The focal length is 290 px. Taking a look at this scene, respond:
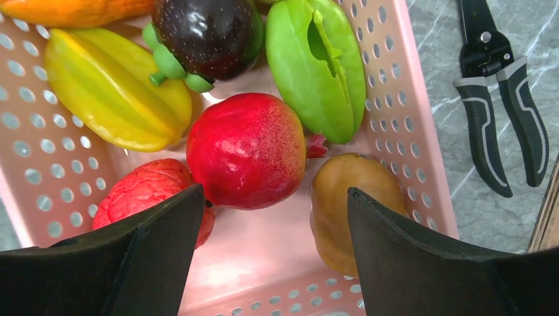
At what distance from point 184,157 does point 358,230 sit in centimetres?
14.5

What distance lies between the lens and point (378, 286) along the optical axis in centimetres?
9.7

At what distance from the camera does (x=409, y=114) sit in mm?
153

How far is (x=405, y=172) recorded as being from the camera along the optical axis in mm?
178

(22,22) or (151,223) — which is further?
(22,22)

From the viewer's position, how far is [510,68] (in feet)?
0.712

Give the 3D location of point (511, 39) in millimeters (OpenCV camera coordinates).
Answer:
(180, -94, 225)

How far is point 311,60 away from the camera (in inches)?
6.73

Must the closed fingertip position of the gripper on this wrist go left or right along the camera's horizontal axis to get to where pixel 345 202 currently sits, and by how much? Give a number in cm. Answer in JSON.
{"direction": "right", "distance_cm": 4.3}

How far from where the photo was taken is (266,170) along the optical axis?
0.484 feet

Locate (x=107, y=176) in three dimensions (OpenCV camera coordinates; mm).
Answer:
(-126, 14, 202)

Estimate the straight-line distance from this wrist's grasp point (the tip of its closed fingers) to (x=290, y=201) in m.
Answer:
0.079

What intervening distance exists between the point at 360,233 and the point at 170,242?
76 millimetres

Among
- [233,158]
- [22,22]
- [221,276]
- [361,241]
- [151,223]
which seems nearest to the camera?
[151,223]

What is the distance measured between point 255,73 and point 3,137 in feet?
0.482

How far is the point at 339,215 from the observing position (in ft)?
0.581

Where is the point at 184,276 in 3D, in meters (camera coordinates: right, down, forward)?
(-0.043, 0.052, 0.123)

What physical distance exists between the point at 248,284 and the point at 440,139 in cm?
19.5

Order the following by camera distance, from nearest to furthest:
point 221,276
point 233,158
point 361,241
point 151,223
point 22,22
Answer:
point 151,223 < point 361,241 < point 233,158 < point 22,22 < point 221,276

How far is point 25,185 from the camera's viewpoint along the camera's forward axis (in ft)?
0.464

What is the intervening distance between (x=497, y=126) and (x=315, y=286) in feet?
0.641

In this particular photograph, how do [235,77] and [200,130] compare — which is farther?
[235,77]

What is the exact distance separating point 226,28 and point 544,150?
0.841 feet

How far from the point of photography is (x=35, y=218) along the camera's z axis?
0.466 feet

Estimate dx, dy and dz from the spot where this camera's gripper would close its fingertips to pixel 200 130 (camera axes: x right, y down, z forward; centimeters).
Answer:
(-3.9, -3.3, 0.3)

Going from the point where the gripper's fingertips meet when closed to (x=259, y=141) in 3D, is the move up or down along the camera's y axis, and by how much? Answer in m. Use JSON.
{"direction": "up", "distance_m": 0.026}

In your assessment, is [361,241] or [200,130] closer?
[361,241]
